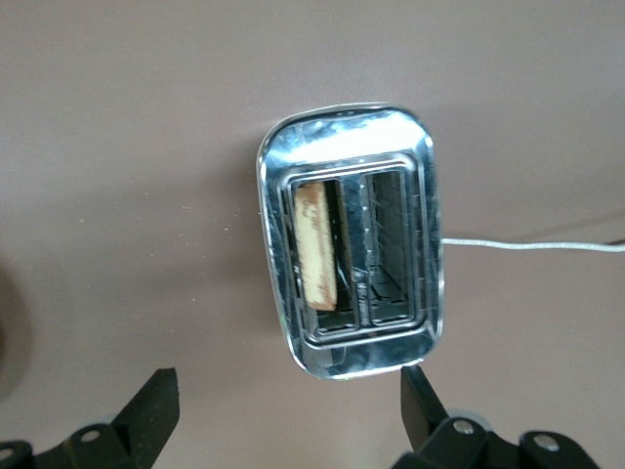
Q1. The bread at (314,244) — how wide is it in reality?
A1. It's about 3.1 cm across.

